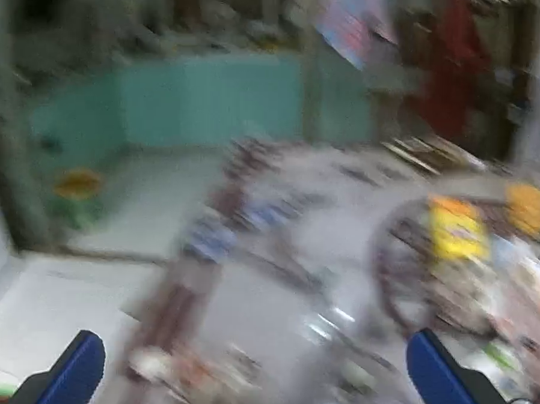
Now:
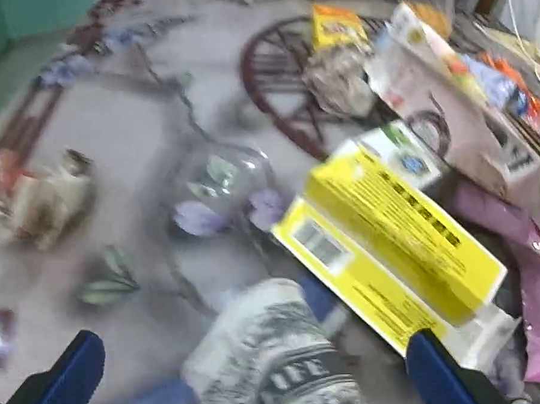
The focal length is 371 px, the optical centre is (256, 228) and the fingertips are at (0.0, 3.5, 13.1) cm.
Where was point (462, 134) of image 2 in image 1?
out of view
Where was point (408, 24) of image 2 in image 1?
[518, 261]
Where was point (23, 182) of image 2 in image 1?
[204, 380]
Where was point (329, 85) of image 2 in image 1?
[450, 302]
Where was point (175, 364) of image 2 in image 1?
out of view
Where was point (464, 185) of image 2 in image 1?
out of view
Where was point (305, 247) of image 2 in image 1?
out of view
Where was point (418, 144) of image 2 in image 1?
[518, 367]
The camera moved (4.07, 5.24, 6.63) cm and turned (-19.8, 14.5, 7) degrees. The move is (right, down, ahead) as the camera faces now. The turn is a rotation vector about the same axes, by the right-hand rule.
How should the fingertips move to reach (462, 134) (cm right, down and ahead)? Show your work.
Same point in image 1: out of view, so can't triangulate
Depth by eye ≈ 18.2 cm
Right of the camera ≈ 11.6 cm
Down from the camera ≈ -5.3 cm
From the fingertips = (right, down, depth) − fingertips = (11.6, -5.3, 18.2) − (0.0, 3.5, 13.1) = (11.6, -8.8, 5.1) cm
Between the fingers? no
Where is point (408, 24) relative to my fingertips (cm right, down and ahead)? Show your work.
Same point in image 1: (518, 261)
Lens distortion: too large to triangulate
Depth by eye ≈ 20.7 cm
Right of the camera ≈ 10.2 cm
Down from the camera ≈ -13.7 cm
From the fingertips = (right, down, depth) − fingertips = (10.2, -13.7, 20.7) − (0.0, 3.5, 13.1) = (10.2, -17.2, 7.6) cm
Between the fingers? no
